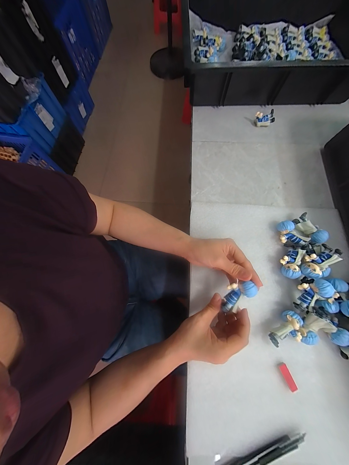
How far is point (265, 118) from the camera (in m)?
0.37
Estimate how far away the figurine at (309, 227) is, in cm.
30.3
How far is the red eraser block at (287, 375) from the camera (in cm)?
24.9
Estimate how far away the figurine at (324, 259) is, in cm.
26.8
